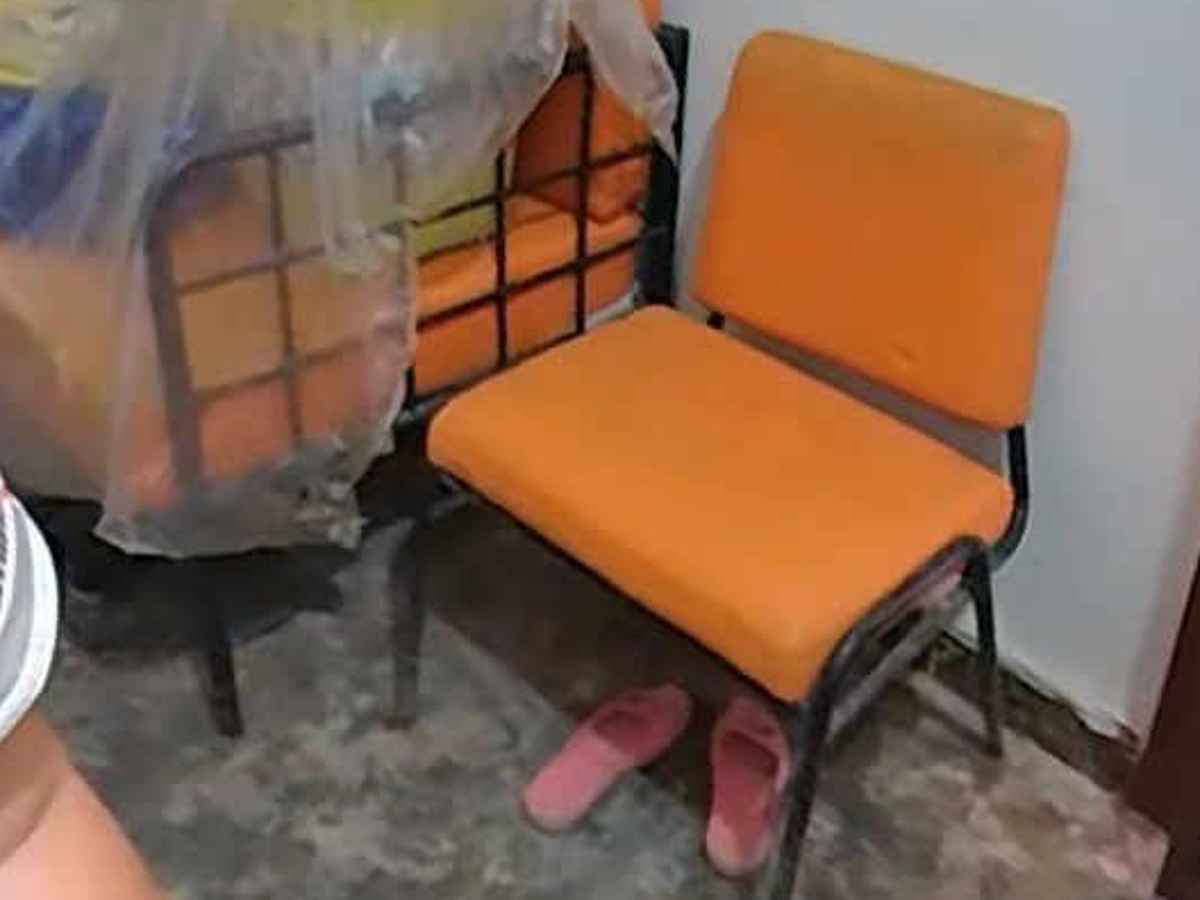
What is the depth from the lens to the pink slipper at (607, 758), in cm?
151.1
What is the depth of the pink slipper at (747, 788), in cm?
147.0
